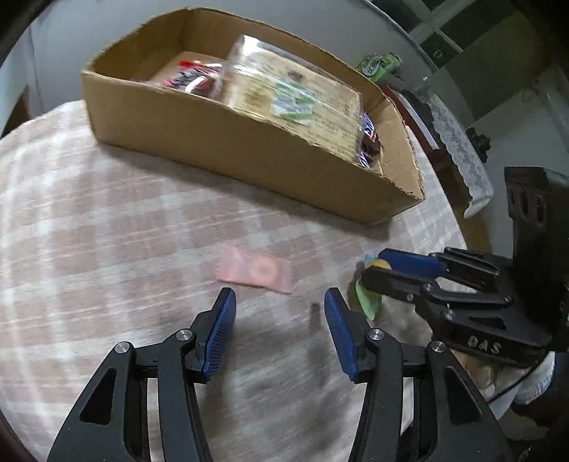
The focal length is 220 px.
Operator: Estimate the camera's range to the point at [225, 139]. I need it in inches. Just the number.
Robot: 4.2
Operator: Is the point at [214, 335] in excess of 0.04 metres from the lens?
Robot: Yes
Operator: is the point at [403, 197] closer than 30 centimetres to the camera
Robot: Yes
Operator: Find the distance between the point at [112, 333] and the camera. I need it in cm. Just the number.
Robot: 8.1
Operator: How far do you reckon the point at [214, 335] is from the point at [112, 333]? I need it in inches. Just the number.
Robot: 2.6
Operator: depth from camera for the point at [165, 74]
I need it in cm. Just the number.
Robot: 13.5
